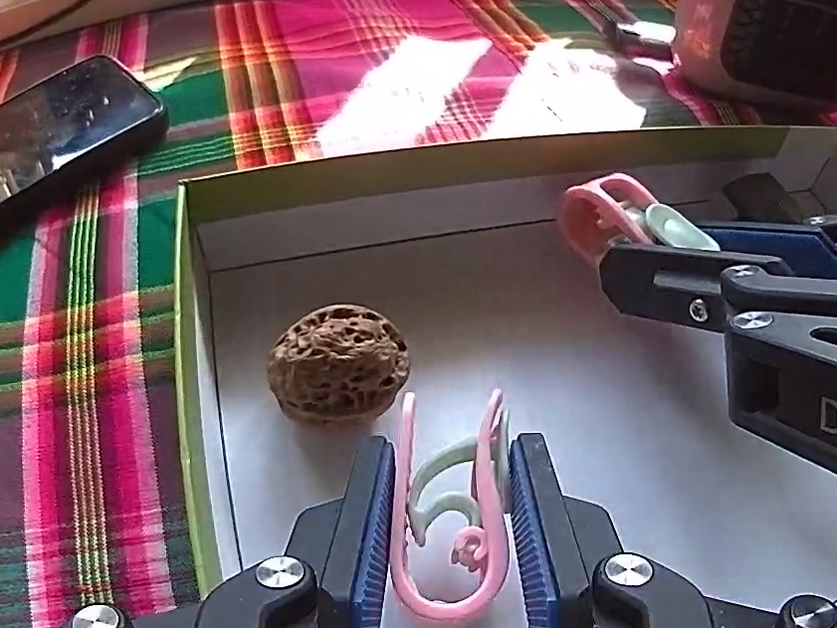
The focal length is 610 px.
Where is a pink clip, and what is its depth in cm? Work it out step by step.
Position in the image: (595, 211)
Opposite edges: (563, 233), (654, 199)
Apparent size = sqrt((654 - 563)**2 + (233 - 199)**2) = 97 px
Actual size ~ 2.8 cm
Depth = focal length * actual size / apparent size = 610 * 2.8 / 97 = 17.6 cm
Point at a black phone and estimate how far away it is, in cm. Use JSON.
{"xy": [92, 116], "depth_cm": 19.4}
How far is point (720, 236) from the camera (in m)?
0.151
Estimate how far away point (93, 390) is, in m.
0.142
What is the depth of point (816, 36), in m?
0.226
